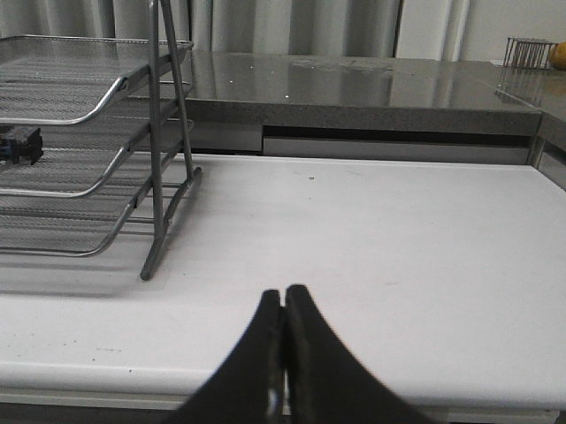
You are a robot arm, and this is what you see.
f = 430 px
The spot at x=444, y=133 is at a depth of 71.6 centimeters.
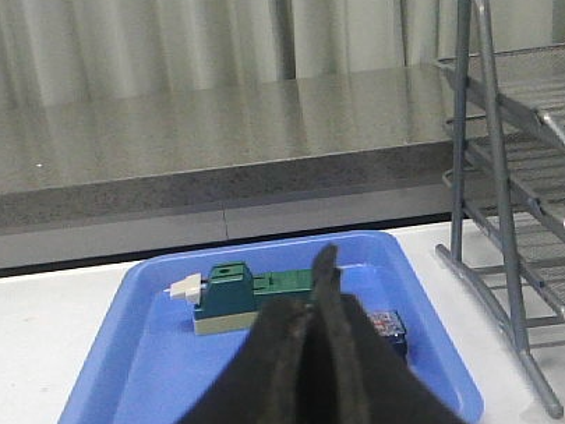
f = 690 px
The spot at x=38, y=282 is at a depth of 71.2 centimeters.
